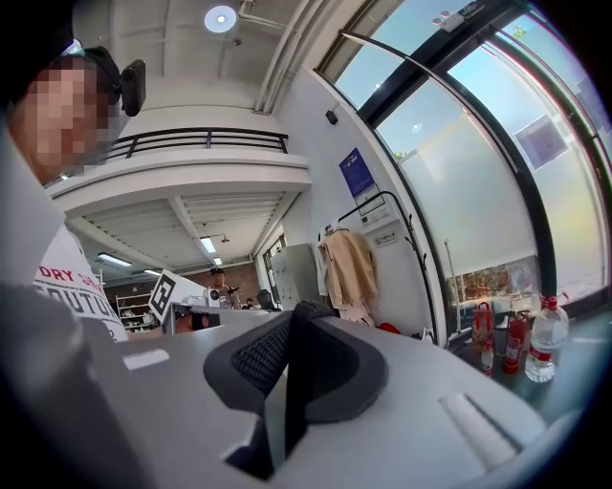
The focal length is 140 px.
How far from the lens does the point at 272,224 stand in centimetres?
371.7

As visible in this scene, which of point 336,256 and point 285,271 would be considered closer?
point 336,256

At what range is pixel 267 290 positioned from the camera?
4.526 metres

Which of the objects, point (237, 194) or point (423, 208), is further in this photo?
point (237, 194)

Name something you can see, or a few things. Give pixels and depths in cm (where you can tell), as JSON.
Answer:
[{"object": "strap", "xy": [295, 377]}, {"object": "beige coat", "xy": [348, 266], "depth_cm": 133.3}]

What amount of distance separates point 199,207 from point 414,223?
308.5 cm

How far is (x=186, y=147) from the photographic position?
5.180 feet

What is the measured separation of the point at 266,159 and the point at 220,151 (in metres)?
0.605

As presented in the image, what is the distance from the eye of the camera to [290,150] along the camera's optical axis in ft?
8.340

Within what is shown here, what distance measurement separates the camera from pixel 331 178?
1761 mm

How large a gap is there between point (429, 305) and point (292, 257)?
1.812m

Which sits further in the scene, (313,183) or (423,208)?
(313,183)

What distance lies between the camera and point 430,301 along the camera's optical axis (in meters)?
0.781

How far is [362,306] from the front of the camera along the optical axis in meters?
1.513

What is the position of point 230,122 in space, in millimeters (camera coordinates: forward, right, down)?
(2127, -1427, -2313)

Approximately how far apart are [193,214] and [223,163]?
1419mm

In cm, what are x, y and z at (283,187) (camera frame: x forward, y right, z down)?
(210.0, -32.5, -83.2)

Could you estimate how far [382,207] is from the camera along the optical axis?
123.3 centimetres
